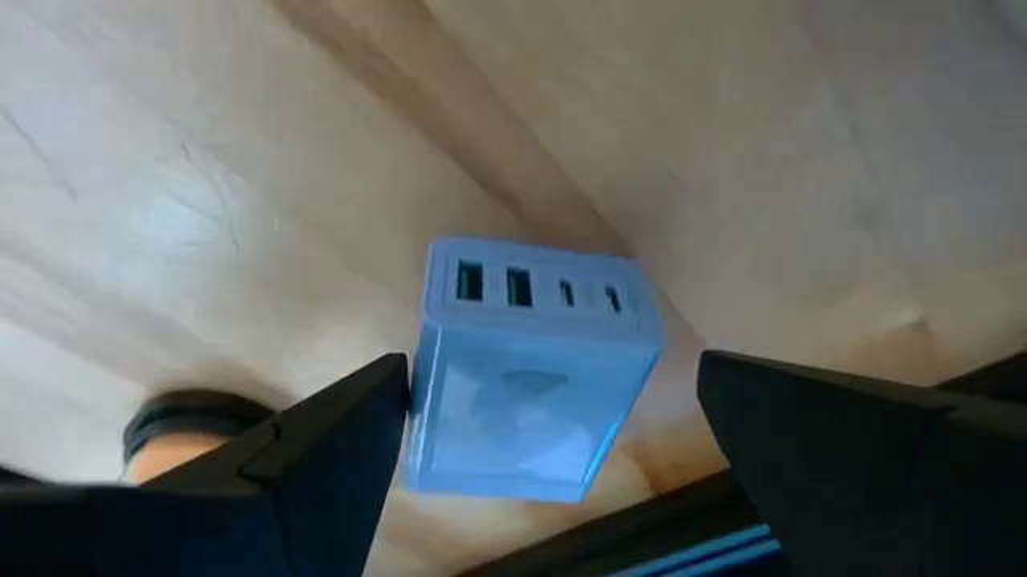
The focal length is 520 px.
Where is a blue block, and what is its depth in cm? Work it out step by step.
Position in the image: (539, 347)
Endpoints: (416, 360), (640, 389)
Size in pixels = sqrt((640 - 416)**2 + (389 - 360)**2) = 226 px
True size ~ 4.2 cm
Depth = focal length * true size / size in pixels = 520 * 4.2 / 226 = 9.7 cm
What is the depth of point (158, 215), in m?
0.101
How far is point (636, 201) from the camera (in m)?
0.102
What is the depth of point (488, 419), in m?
0.099
